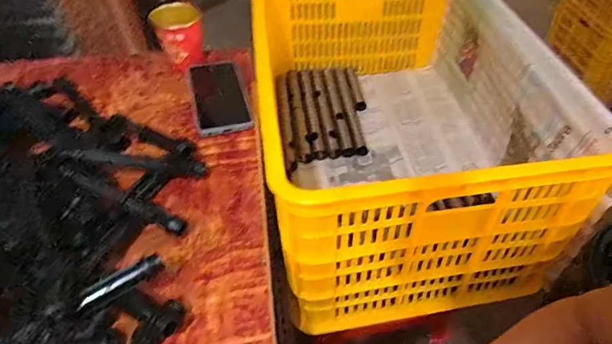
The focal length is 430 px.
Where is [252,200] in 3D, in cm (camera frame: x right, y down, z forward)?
(-6.3, 3.5, 53.9)

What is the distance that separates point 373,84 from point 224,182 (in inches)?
20.03

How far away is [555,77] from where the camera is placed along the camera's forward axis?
546 millimetres

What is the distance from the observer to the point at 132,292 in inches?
17.01

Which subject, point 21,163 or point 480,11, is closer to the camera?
point 21,163

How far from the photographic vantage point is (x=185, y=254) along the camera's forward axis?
1.595 feet

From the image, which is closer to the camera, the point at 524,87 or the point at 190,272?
the point at 190,272

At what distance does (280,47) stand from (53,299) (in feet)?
2.237

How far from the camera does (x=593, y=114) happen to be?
1.585 feet

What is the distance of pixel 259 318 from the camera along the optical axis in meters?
0.431

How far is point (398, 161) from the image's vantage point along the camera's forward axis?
786mm

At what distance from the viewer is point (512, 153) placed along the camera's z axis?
2.265 feet

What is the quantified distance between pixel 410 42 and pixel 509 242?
575mm

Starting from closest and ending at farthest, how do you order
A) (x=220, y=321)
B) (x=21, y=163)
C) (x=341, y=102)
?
(x=220, y=321), (x=21, y=163), (x=341, y=102)

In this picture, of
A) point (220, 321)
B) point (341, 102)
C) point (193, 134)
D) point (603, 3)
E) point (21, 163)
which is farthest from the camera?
point (603, 3)

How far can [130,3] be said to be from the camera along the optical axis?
1.689 metres

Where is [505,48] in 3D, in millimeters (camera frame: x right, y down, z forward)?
(334, -208, 669)

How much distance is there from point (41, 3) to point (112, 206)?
54.01 inches

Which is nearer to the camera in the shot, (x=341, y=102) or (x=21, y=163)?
(x=21, y=163)

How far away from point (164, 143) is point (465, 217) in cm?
40.0

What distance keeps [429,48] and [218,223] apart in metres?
0.699

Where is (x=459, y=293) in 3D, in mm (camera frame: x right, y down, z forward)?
(235, 186, 630)

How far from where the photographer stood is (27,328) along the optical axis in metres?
0.386
